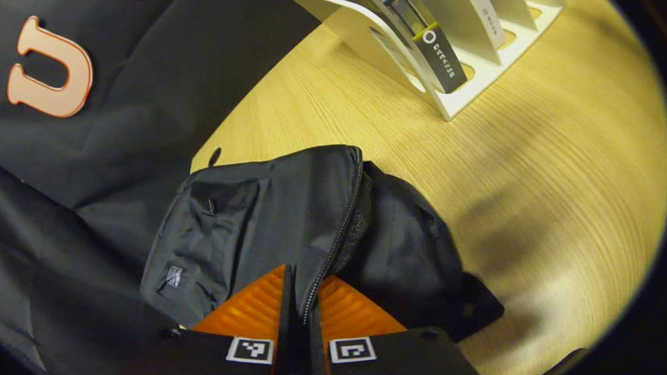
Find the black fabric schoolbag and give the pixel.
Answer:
(279,228)

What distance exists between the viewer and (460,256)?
0.185 m

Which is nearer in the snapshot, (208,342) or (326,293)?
(208,342)

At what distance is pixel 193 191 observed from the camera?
0.397 m

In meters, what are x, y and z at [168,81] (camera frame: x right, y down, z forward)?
(-0.415, -0.308, 0.490)

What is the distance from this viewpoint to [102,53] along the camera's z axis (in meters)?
0.312

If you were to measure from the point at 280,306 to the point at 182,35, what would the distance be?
0.649 meters

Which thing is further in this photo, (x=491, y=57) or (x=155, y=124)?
(x=155, y=124)

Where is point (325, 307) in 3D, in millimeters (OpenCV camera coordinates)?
(-2, 62, 102)

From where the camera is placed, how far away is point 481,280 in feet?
0.535

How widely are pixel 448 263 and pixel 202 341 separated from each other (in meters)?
0.167

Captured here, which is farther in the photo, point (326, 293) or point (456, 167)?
point (456, 167)

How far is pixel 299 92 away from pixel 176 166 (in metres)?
0.547

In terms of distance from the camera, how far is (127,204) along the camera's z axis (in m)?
0.723

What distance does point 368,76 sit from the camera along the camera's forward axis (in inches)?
13.61

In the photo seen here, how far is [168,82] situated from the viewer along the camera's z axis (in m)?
0.491

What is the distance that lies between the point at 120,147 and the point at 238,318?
77.9 centimetres

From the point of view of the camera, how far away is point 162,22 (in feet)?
1.162
